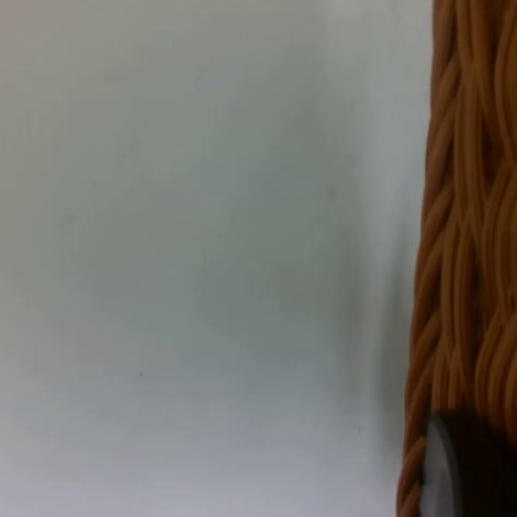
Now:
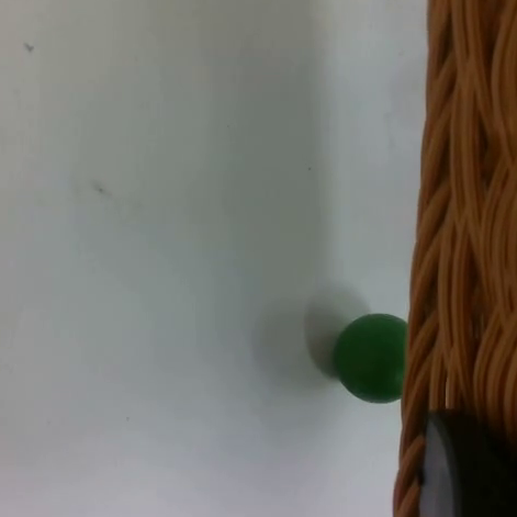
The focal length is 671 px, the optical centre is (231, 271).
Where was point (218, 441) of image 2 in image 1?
hidden
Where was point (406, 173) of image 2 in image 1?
out of view
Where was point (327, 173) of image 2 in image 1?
out of view
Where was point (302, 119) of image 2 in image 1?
out of view
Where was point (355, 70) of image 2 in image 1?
out of view
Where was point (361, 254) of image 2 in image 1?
out of view
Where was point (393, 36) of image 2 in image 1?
out of view
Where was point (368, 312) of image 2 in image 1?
out of view
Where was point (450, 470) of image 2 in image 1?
on the gripper
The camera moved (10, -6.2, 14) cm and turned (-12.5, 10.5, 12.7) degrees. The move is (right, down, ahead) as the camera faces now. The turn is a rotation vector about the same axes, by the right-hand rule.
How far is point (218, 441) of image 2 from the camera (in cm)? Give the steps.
In image 1: hidden, so can't triangulate
Estimated depth ≈ 31.2 cm
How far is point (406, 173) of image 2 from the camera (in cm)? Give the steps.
In image 1: out of view, so can't triangulate
Estimated depth ≈ 37.0 cm
